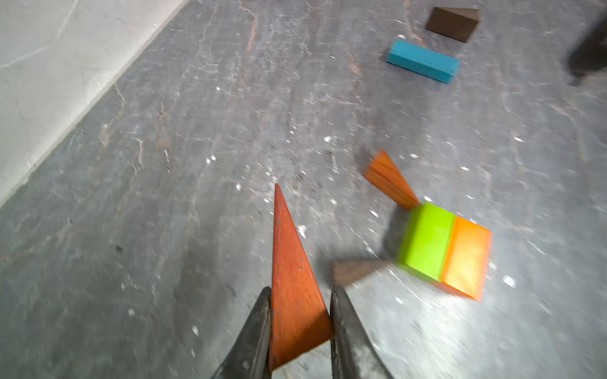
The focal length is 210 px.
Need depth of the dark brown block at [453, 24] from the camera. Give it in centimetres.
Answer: 30cm
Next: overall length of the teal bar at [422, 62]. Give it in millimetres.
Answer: 89mm
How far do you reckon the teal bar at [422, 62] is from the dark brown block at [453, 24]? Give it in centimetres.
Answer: 9cm
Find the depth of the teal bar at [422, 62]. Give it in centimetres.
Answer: 29cm
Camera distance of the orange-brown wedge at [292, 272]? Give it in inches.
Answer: 3in
